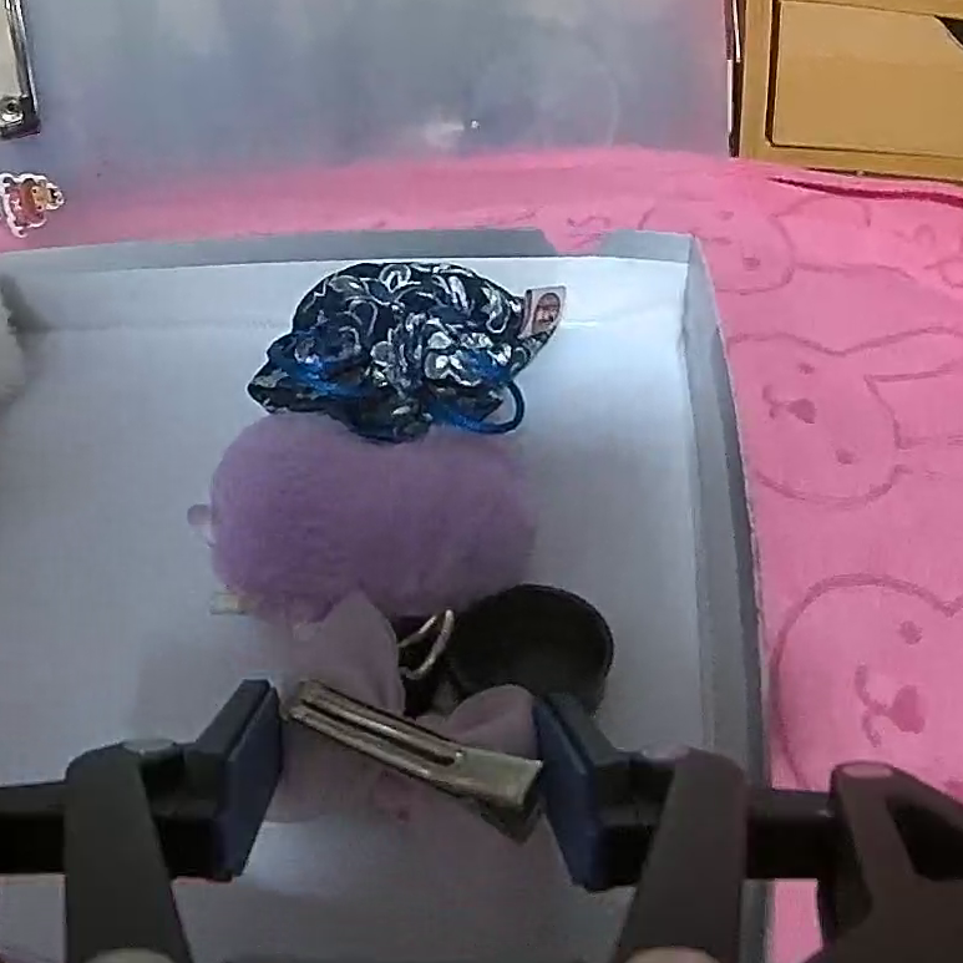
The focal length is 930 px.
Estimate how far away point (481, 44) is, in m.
0.351
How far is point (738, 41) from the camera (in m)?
0.340
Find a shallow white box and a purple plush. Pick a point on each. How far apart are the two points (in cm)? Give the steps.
Shallow white box: pixel (52, 627), depth ≈ 21.4 cm
Purple plush: pixel (323, 515), depth ≈ 19.0 cm
Gap across the image ≈ 7.5 cm
Depth gap = 21.4 − 19.0 = 2.4 cm
Total distance = √(gap across the image² + depth gap²) = √(7.5² + 2.4²) = 7.9 cm
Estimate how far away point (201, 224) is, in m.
0.375
